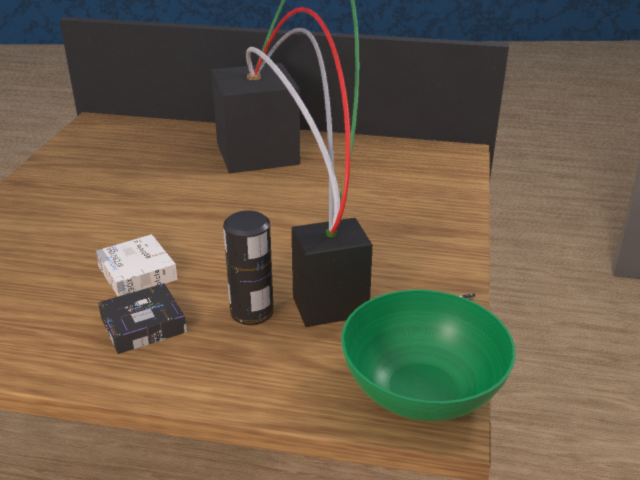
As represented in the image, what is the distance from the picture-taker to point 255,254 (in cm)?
83.3

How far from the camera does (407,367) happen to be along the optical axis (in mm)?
823

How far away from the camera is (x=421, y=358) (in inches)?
32.80

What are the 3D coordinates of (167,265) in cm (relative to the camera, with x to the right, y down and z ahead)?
(-19.6, 3.3, 95.1)

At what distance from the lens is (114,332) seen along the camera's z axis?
0.839 meters

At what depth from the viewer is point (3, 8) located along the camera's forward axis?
3.658 m

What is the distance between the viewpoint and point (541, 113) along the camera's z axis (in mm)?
3022

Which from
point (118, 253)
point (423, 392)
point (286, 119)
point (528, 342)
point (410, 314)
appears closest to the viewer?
point (423, 392)

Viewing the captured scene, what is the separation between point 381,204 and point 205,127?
42.0 centimetres

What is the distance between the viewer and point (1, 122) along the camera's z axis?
2.935 meters

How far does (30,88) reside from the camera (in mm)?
3245

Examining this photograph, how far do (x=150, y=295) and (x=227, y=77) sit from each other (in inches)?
18.08

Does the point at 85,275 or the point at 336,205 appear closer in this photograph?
the point at 336,205

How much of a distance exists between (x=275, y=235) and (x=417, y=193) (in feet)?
0.822

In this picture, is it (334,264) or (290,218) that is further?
(290,218)

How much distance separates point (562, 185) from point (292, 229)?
1.845 m

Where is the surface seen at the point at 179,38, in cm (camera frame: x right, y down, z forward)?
(-25.0, -35.9, 132.0)
